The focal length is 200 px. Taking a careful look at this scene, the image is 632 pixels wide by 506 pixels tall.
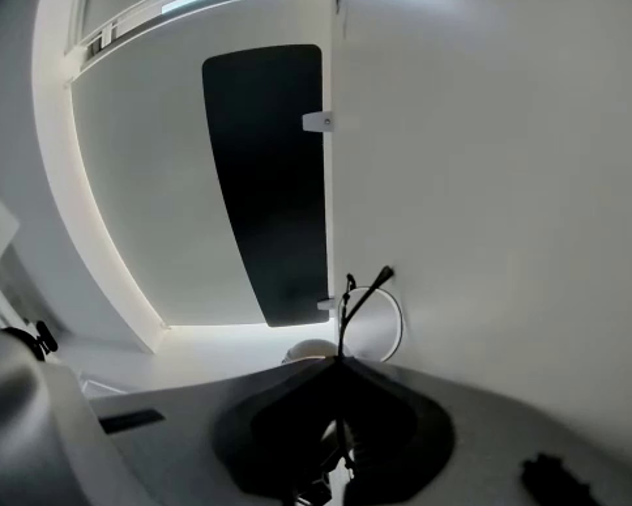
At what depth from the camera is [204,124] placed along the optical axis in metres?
0.528

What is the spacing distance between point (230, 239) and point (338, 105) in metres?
0.619

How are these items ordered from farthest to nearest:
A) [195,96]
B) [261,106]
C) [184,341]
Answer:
[184,341], [195,96], [261,106]

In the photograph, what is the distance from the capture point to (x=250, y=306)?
0.927 m

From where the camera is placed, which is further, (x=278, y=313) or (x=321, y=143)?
(x=278, y=313)

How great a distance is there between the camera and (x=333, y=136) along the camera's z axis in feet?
1.191

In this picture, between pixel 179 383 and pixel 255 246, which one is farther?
pixel 179 383

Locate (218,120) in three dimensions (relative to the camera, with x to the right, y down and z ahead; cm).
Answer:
(-21.1, -27.6, 35.8)

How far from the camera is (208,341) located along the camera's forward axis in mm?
956

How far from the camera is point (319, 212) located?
490 mm

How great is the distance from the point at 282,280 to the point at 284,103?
1.524ft

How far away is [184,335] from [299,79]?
1.263m

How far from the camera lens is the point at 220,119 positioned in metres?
0.357

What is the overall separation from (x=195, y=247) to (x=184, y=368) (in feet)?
2.085

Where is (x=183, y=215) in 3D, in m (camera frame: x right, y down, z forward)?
(-0.500, -0.142, 0.678)

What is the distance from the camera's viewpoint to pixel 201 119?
1.705ft

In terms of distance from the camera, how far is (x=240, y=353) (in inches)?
35.65

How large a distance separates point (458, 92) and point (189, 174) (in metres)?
0.769

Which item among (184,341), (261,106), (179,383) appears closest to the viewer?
(261,106)

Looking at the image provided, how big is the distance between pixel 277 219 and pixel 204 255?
467 millimetres

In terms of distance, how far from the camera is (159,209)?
663 millimetres

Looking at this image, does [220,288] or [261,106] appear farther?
[220,288]

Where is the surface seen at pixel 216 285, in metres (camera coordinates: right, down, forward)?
(-0.456, 0.145, 0.856)
